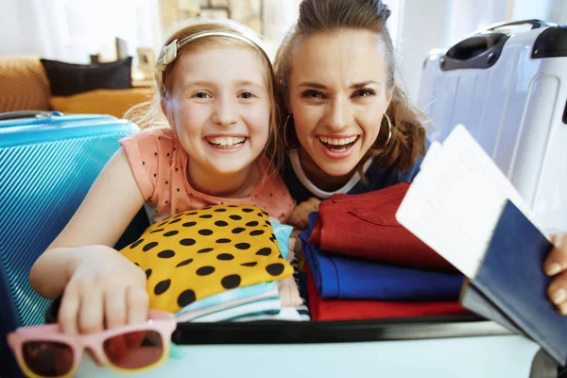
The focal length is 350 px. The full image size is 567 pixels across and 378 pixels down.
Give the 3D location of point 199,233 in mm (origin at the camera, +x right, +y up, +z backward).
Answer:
(-116, -62, -487)

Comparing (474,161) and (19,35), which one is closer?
(474,161)

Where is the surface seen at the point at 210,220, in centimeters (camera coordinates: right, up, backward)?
(-11, -5, -54)

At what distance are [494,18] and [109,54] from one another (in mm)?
2284

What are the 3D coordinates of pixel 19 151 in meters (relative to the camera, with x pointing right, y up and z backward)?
(-0.40, 0.06, -0.53)

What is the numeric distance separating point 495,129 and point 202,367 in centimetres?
78

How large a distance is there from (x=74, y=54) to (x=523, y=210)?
2842mm

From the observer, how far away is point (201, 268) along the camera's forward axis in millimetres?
384

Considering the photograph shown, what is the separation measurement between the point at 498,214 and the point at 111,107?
1.99 m

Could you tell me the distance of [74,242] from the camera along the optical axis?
1.60ft

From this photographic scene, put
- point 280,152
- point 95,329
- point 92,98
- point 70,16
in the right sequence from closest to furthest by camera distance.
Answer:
1. point 95,329
2. point 280,152
3. point 92,98
4. point 70,16

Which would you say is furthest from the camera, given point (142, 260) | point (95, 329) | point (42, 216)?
point (42, 216)

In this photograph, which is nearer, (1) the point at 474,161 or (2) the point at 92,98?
(1) the point at 474,161

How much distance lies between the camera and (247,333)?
32 centimetres

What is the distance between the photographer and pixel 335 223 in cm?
46

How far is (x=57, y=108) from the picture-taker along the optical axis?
2.02 metres

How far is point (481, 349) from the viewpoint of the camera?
0.33m

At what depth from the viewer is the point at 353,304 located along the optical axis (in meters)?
0.39

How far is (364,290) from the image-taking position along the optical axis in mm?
395

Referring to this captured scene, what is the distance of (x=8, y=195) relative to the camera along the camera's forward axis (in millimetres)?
515

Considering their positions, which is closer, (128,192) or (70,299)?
(70,299)

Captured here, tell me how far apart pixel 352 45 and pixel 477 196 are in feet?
1.29

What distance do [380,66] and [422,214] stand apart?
0.45 meters
